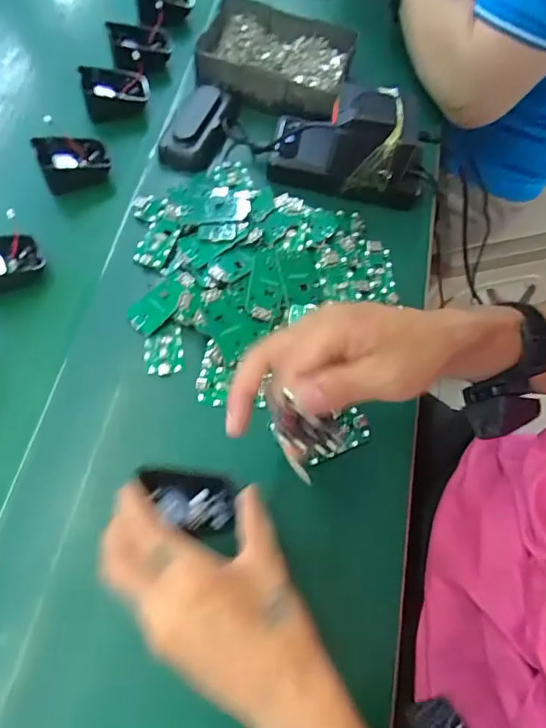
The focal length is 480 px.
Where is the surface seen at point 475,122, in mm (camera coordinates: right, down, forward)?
(232, -276, 567)

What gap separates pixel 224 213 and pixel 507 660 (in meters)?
0.45

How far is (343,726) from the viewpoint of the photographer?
0.746 feet

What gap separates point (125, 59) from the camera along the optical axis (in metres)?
0.51

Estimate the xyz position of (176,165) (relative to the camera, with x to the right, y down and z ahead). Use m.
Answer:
(-0.100, -0.203, 0.496)

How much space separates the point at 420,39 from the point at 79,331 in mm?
494

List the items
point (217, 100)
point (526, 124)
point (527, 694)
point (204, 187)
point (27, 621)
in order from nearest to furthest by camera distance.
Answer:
point (27, 621)
point (527, 694)
point (204, 187)
point (217, 100)
point (526, 124)

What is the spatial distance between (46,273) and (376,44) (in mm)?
478

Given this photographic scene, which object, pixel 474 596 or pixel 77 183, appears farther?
pixel 77 183

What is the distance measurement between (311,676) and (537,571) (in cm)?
25.7

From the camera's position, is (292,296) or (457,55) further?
(457,55)

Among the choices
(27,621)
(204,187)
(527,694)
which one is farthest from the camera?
(204,187)

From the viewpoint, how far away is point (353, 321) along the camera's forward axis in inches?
10.58

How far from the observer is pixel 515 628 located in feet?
1.23

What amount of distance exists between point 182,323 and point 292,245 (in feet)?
0.41

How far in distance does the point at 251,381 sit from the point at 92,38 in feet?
2.55

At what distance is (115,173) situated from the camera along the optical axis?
51.4 centimetres

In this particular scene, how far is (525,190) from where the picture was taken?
712 mm

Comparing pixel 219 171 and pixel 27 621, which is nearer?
pixel 27 621

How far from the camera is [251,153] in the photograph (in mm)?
514

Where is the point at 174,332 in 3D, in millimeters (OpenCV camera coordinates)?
(-85, -27, 411)

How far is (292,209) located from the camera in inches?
17.96

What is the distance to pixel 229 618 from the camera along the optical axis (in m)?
0.23
